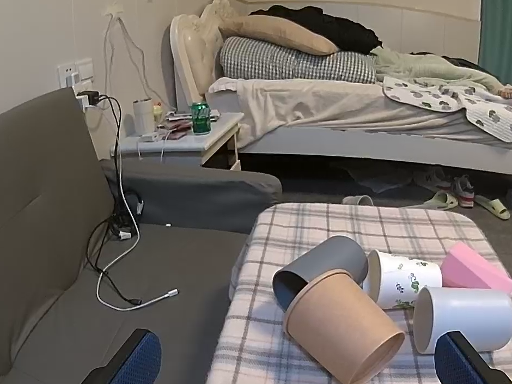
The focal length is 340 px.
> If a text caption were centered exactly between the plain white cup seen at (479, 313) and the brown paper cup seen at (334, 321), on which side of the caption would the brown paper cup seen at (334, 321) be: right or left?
left
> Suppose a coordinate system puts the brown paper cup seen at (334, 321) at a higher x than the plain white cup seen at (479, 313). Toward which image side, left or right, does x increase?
left
